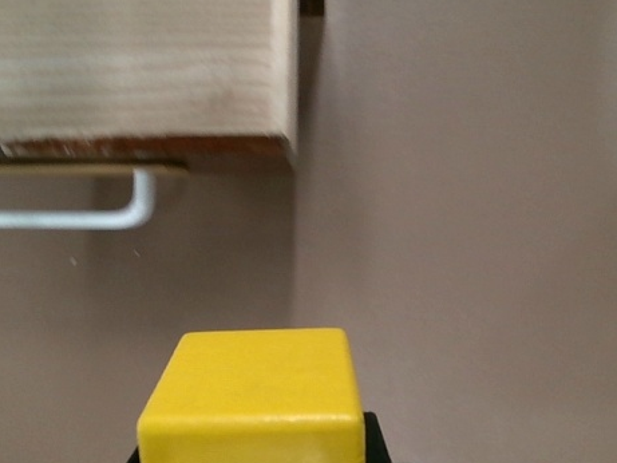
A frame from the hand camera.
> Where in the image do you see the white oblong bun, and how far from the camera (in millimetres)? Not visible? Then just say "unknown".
unknown
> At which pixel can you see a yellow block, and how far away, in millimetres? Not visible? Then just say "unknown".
(249, 440), 113mm
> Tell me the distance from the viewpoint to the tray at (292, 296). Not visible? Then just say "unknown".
unknown
